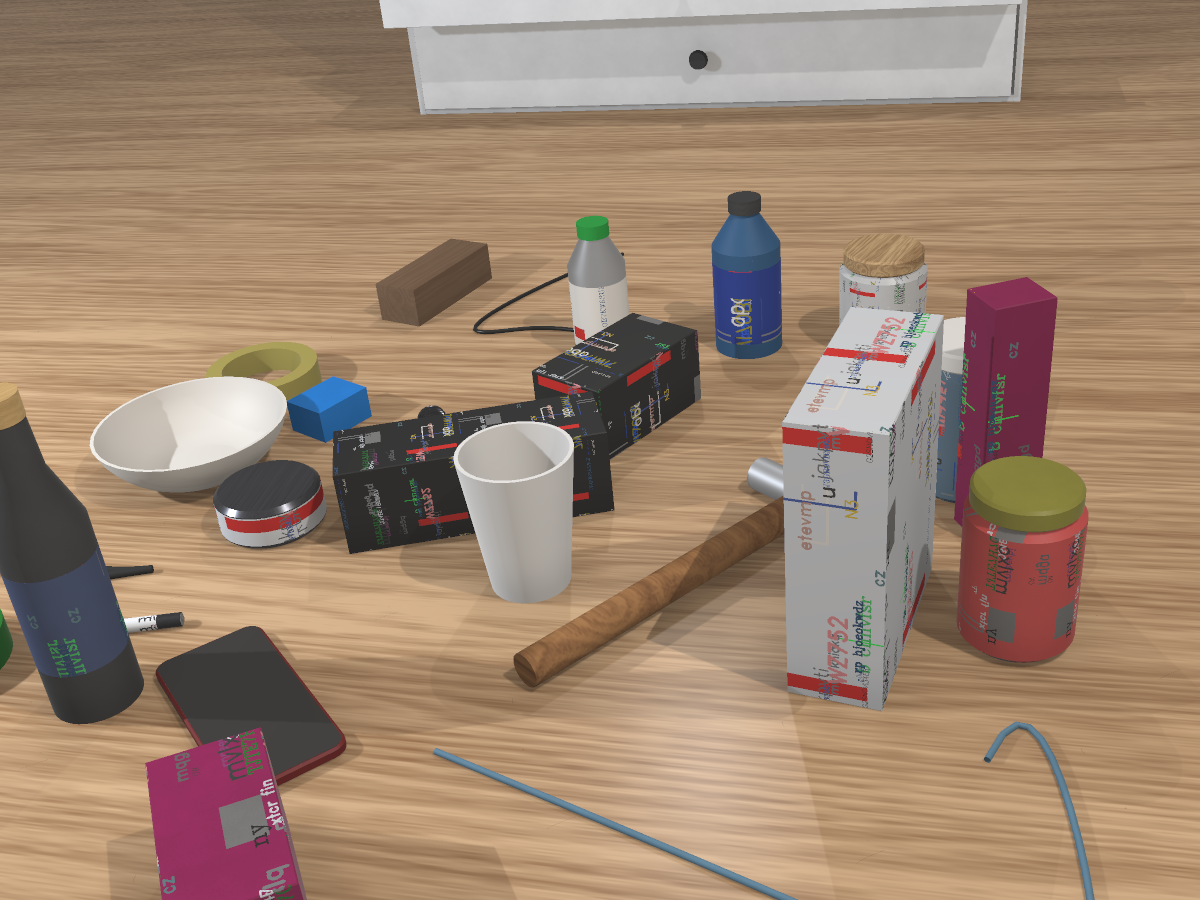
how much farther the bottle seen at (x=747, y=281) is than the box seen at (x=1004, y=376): 0.32 m
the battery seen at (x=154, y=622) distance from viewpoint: 0.95 m
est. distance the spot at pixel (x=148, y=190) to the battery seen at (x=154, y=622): 1.08 m
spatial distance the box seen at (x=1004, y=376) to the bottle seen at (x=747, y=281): 0.36 m
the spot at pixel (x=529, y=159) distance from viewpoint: 1.83 m
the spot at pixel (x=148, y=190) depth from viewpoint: 1.86 m
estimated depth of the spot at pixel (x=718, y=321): 1.25 m
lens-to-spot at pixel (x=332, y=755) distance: 0.82 m
